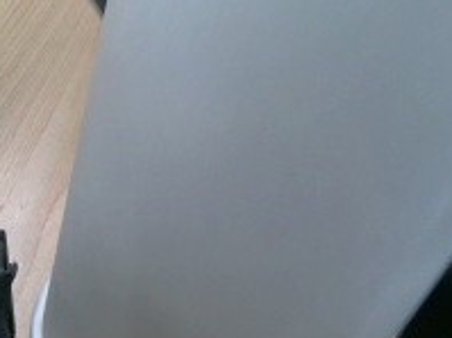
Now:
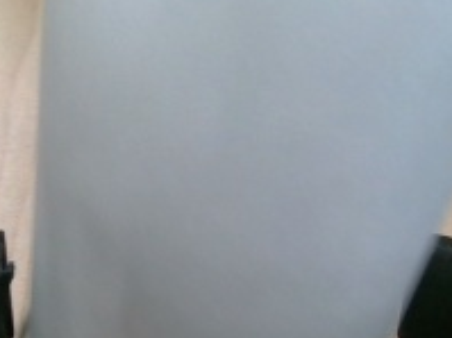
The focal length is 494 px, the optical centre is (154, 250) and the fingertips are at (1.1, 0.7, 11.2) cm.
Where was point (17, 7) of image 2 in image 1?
[66, 151]
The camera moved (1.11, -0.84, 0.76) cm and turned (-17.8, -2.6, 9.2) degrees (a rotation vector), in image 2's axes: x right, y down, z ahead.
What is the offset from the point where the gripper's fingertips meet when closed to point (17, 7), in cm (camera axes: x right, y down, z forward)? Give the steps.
Match in image 1: (66, 151)
Lens distortion: small
Without the rotation = (66, 151) rotated by (17.8, 2.6, -9.2) degrees = (51, -7)
Disparity in x = 51 - 17 = 34 px
Pixels from centre = 51 - 154 = -103 px
Depth = (focal length × move right - pixels from centre × move ahead) / disparity = (494 × 1.11 - (-103) × 0.76) / 34 = (548.34 - (-78.28)) / 34 = 626.62 / 34 = 18.4 cm
Right of the camera ≈ -5.2 cm
Down from the camera ≈ -9.2 cm
From the fingertips = (right, down, depth) - fingertips = (-5.2, -9.2, 18.4) - (1.1, 0.7, 11.2) = (-6.3, -9.9, 7.2) cm
Between the fingers? no
